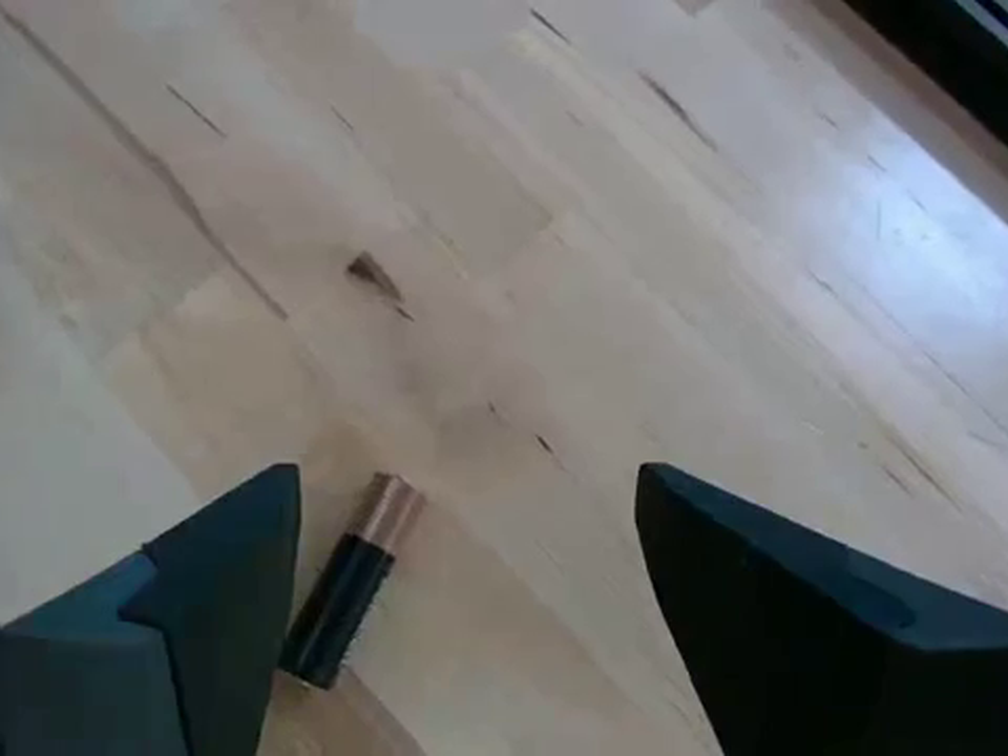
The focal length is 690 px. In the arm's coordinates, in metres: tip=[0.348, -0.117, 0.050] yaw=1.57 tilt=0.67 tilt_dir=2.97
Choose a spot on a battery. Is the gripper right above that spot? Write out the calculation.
Battery: at (347, 578)
Where the gripper would land: (430, 530)
Gap right in the picture ≈ -0.020 m
Gap up in the picture ≈ -0.012 m
Picture right, in the arm's axes = (cos(yaw), sin(yaw)) = (cos(1.57), sin(1.57)) = (0.001, 1.000)
Picture up, in the arm's axes = (-sin(yaw), cos(yaw)) = (-1.000, 0.001)
Move = gap right × picture right + gap up × picture up = -0.020 × (0.001, 1.000) + (-0.012) × (-1.000, 0.001) = (0.012, -0.020) m
Target = tip + move = (0.348, -0.117) + (0.012, -0.020) = (0.360, -0.137) m
Length of the move = √(0.012² + (-0.020)²) = 0.023 m
Lined up (within 0.02 m)? 0.023 ≥ 0.02, so no
